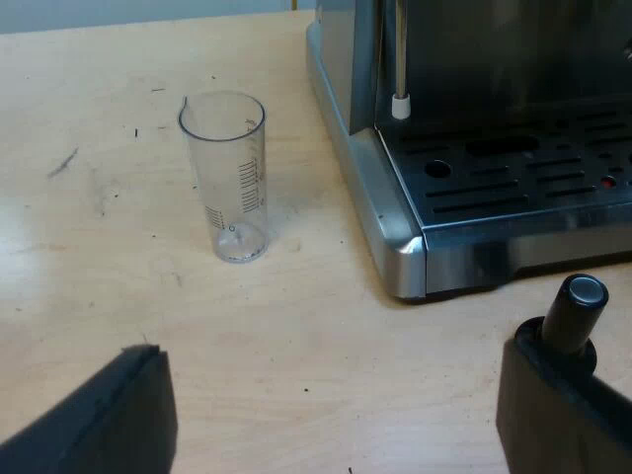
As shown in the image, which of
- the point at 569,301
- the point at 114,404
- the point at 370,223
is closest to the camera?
the point at 114,404

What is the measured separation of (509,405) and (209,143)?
28.3 cm

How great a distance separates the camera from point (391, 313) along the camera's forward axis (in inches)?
15.87

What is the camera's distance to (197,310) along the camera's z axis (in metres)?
0.403

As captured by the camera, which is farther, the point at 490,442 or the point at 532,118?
the point at 532,118

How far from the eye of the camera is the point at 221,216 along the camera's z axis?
15.88 inches

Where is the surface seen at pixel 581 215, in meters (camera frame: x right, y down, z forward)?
(0.167, -0.024, 0.392)

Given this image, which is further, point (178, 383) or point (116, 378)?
point (178, 383)

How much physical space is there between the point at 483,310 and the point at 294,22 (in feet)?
1.400

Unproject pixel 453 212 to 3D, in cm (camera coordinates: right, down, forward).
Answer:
(8.4, -2.5, 38.8)

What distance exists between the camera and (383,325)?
39.6 cm

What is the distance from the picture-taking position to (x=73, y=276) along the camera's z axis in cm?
42.3

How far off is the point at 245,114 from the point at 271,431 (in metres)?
0.200

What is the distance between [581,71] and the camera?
455 mm

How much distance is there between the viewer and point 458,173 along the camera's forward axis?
1.359ft

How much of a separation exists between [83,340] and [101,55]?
359 millimetres

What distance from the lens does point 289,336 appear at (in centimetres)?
39.0

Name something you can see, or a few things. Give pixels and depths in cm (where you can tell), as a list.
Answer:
- pale metal cap [578, 306]: 32.4 cm
- measuring glass [229, 178]
- espresso machine [395, 247]: 37.4 cm
- slotted drip tray [523, 178]: 41.2 cm
- bare desk [296, 326]: 39.5 cm
